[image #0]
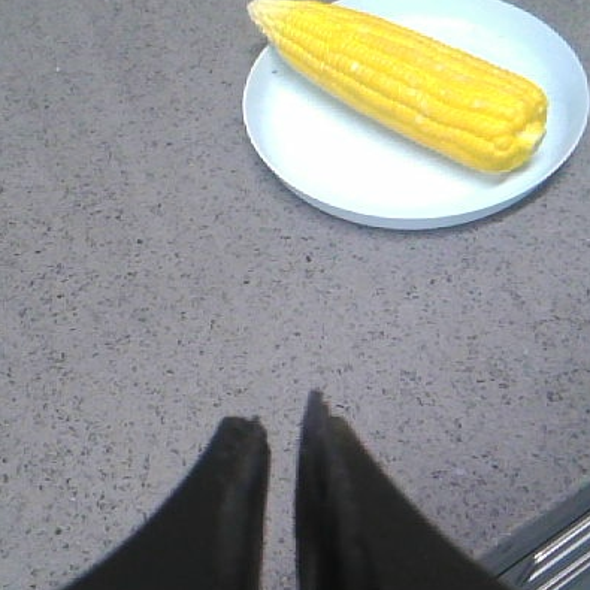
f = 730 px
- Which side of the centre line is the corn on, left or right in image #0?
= right
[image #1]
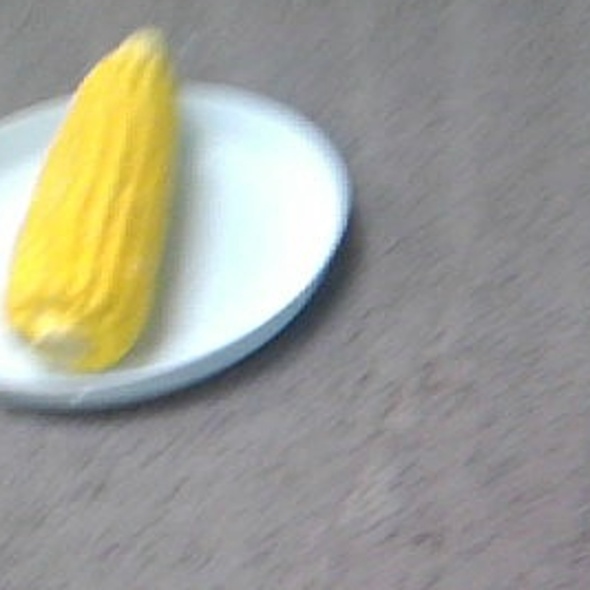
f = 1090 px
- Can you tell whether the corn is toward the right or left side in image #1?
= left
